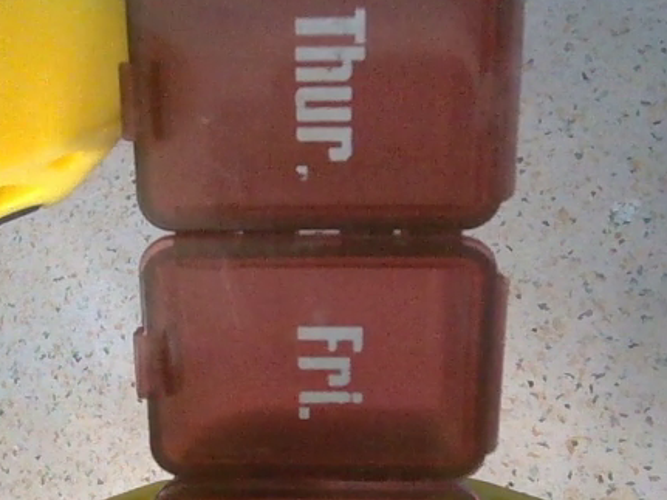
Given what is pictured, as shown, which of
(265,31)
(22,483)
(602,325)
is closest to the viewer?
(265,31)

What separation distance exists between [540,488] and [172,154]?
0.587ft

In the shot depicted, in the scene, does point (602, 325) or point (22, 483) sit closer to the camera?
point (602, 325)

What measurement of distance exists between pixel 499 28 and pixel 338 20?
0.017 metres

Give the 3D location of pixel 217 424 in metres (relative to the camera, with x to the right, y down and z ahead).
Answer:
(-0.013, 0.020, 0.067)

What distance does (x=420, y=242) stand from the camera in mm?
66

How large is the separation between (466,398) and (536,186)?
6.74 inches

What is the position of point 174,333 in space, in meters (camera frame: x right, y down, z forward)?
(-0.018, 0.009, 0.066)

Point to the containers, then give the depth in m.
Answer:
[319,183], 0.064 m

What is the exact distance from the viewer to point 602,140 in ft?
0.716

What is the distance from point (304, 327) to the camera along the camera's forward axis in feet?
0.213

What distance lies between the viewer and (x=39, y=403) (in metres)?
0.281

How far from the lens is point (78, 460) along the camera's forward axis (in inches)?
10.42

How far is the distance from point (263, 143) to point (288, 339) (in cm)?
2.1

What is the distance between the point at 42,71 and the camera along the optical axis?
0.220 feet

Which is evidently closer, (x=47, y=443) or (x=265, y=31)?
(x=265, y=31)

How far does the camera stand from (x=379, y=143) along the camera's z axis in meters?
0.064

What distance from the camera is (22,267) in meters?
0.308
